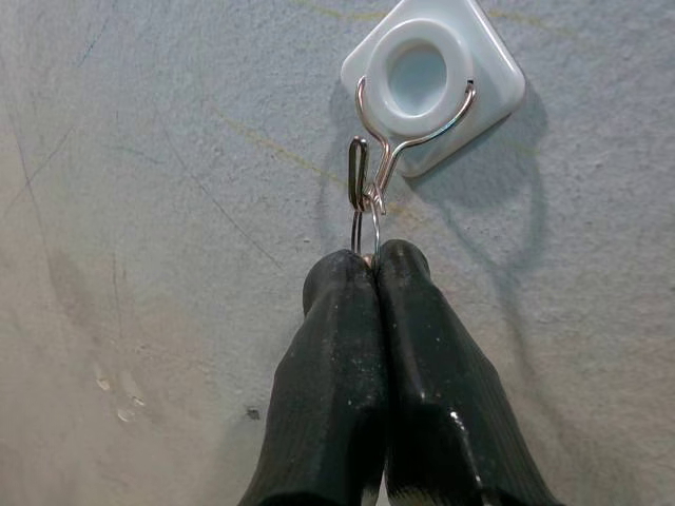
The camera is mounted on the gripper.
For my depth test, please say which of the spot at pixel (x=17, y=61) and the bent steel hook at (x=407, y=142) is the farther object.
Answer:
spot at pixel (x=17, y=61)
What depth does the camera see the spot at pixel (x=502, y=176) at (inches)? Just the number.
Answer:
4.7
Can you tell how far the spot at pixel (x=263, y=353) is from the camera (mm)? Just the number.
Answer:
189
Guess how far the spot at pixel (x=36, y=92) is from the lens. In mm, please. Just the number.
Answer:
249
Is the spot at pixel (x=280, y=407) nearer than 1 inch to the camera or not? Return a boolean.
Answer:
False
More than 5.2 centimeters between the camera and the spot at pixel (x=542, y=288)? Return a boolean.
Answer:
True
